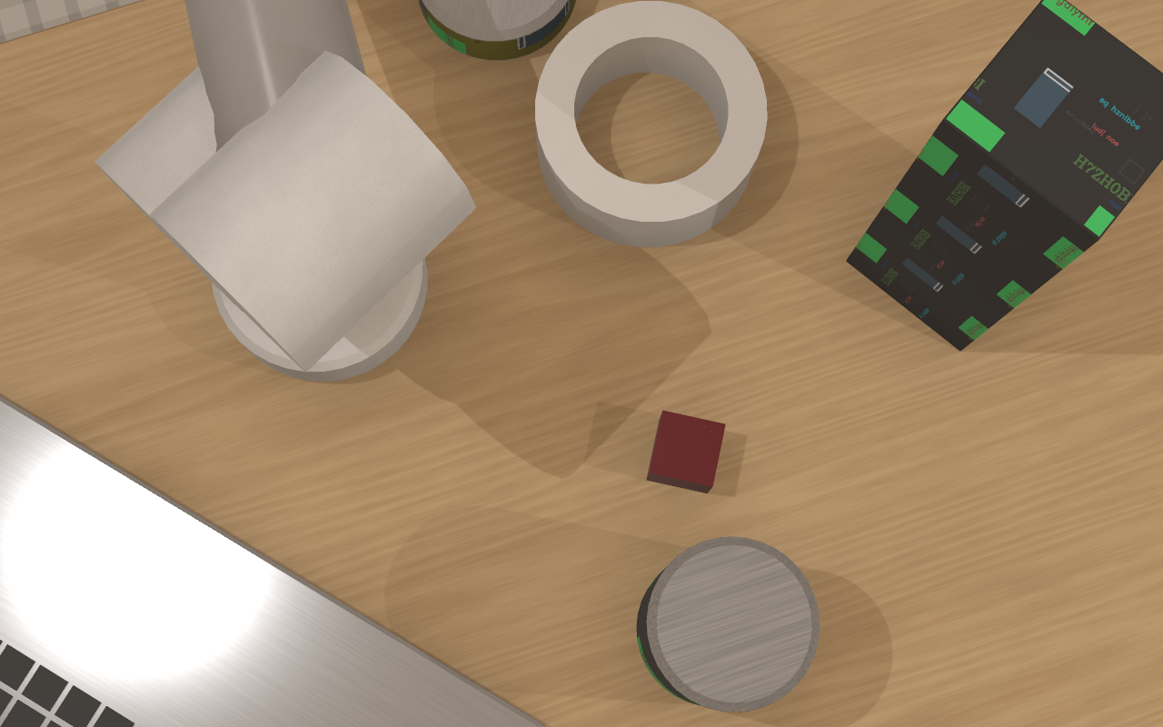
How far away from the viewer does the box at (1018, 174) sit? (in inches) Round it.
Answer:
24 inches
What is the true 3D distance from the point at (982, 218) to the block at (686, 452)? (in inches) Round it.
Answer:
7 inches
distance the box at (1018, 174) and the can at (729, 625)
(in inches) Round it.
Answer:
9 inches
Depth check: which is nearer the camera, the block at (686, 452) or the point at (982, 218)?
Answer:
the point at (982, 218)
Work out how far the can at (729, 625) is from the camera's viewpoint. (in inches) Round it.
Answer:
27 inches
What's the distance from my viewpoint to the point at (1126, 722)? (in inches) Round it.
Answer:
31 inches
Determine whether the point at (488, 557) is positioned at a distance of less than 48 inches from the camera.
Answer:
yes
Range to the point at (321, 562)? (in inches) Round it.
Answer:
31 inches
